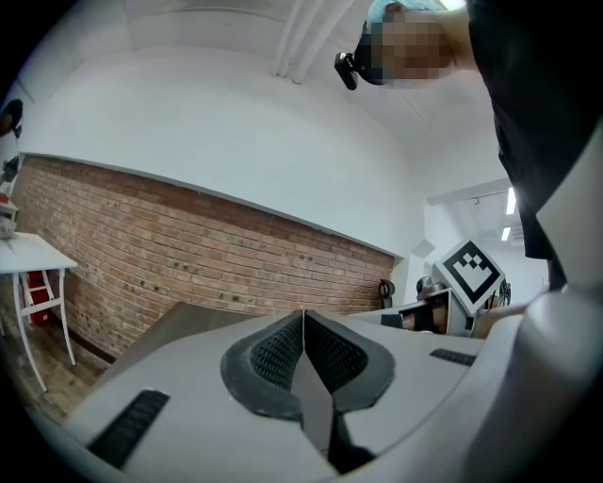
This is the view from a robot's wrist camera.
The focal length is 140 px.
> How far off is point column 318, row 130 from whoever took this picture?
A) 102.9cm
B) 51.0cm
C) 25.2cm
A)
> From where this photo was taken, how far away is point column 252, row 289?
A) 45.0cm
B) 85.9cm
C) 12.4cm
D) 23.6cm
B)
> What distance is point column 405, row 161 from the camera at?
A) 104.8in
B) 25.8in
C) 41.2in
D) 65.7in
D)
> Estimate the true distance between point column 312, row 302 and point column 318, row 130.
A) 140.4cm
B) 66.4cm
A)
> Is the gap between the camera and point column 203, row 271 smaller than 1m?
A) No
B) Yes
B)
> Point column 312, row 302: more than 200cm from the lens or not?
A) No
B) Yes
A)
